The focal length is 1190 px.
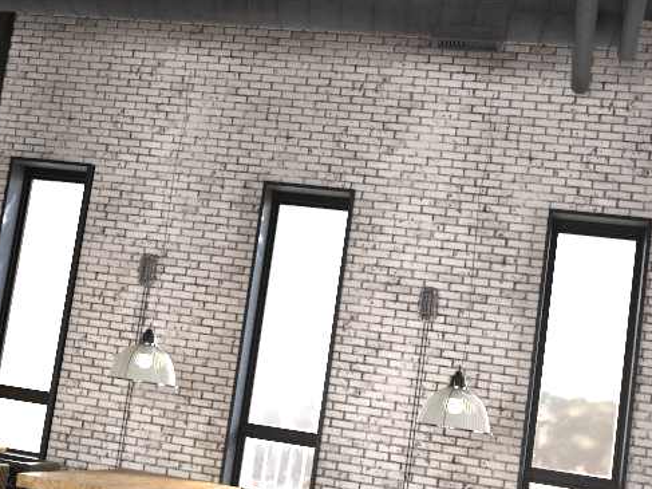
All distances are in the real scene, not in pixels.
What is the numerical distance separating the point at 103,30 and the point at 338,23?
2932 mm

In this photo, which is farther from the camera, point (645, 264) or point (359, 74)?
point (359, 74)

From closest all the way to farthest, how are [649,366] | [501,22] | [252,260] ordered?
[501,22], [649,366], [252,260]

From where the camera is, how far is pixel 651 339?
952cm

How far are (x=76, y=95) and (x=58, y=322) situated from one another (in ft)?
6.86

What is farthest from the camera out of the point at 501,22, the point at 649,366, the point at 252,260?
the point at 252,260

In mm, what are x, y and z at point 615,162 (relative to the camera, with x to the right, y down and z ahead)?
(2326, -661, 9800)

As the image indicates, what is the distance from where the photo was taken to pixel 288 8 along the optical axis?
8.85m

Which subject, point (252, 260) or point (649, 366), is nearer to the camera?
point (649, 366)

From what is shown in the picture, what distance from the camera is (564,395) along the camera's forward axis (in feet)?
32.4

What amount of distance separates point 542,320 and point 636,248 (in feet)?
3.15

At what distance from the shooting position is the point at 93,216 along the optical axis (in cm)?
1056

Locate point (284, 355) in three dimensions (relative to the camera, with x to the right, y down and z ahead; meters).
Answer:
(-0.37, 0.97, 10.34)

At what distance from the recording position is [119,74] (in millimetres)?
10748

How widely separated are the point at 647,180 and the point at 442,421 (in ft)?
9.80

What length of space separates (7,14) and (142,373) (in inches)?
171

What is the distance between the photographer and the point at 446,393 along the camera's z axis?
322 inches

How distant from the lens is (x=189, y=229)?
10.4 meters

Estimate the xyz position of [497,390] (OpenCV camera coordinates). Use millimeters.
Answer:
(1369, 1173, 9678)

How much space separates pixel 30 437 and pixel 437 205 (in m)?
4.22

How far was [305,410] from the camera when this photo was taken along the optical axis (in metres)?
10.2

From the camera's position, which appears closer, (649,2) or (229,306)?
(649,2)

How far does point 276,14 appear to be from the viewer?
8904mm
